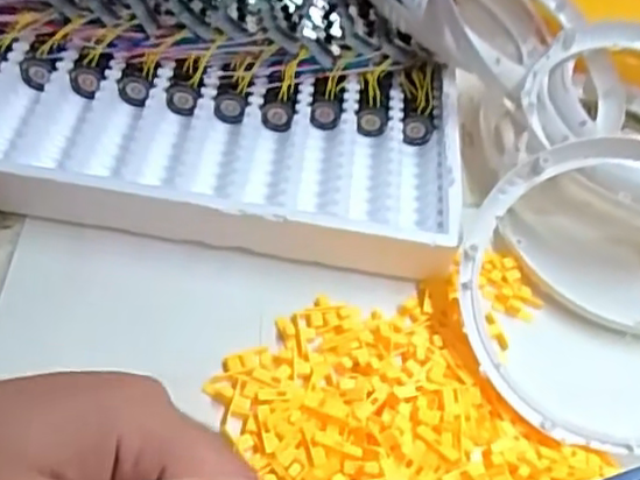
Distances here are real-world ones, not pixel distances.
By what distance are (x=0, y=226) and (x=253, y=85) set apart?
0.188 metres

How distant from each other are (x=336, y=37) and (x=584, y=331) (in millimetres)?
265

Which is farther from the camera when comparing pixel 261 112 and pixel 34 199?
pixel 261 112

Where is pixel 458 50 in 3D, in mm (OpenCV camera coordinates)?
(97, -132, 517)

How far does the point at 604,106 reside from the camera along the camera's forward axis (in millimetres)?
587

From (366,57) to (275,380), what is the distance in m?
0.255

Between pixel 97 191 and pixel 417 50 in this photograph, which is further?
pixel 417 50

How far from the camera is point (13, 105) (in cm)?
49.3

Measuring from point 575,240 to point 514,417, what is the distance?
0.508 feet

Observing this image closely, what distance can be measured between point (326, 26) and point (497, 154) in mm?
154

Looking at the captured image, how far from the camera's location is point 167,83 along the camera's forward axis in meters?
0.510

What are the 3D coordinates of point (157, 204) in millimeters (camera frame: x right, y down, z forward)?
(-93, -21, 433)

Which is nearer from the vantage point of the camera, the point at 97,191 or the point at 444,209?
the point at 97,191

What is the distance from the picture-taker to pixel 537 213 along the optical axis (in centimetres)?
52.3

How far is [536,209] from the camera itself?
1.730ft

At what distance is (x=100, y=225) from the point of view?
456 mm

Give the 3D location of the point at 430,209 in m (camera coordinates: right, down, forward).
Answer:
(0.072, -0.020, 0.486)

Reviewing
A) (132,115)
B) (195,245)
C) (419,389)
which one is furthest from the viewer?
(132,115)

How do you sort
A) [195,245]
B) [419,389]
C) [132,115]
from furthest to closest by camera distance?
[132,115], [195,245], [419,389]

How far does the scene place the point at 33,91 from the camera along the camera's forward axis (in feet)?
1.644

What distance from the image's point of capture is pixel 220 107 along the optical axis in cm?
51.3

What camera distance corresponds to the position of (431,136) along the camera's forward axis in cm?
53.3

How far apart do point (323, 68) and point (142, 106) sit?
129 mm
